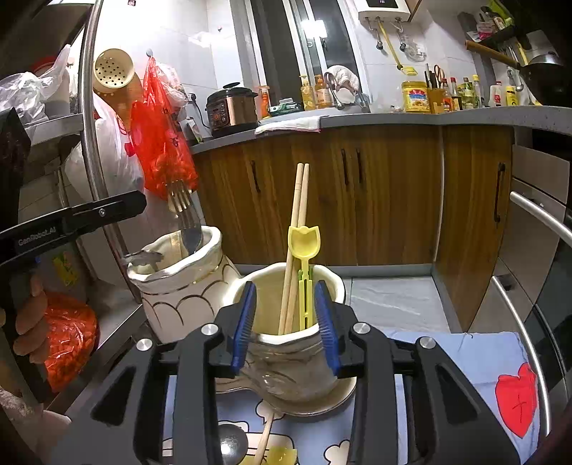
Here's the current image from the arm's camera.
How much deeper does the red bag @ (x=161, y=143) sit in the image than the white holder @ (x=182, y=290), in inches? Reply in plain English.
Answer:
Something like 23.3 inches.
does the camera sit more than 2.5 inches from the cream holder @ (x=286, y=368)
(Y/N)
Answer:
Y
The yellow spoon @ (x=304, y=247) — depth, in inches? Reply in plain English.
Answer:
It's about 6.4 inches away.
How much depth separates the point at (x=342, y=169) from the point at (x=264, y=63), in inches? Reply in plain English.
Answer:
17.4 inches behind.
Which one is more distant from the lens: the point at (x=135, y=292) or the point at (x=284, y=399)? Reply in plain English.
Answer:
The point at (x=135, y=292).
Not the pixel distance, the real one: how far is the red bag @ (x=161, y=143) from the cream holder @ (x=286, y=368), in inches? Reply in plain English.
Answer:
The distance is about 35.3 inches.
